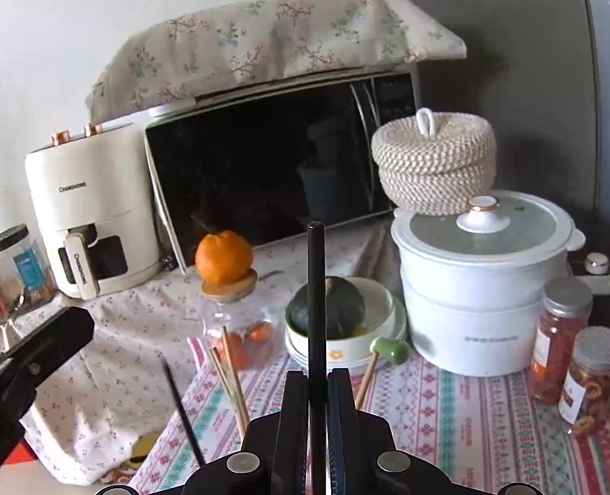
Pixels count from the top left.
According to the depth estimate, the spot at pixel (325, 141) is 26 inches from the camera.
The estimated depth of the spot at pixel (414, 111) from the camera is 27 inches.
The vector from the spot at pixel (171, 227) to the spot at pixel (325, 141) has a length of 12 inches.
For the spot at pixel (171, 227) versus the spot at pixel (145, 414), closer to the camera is the spot at pixel (171, 227).
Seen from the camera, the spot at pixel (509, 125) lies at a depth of 27 inches.
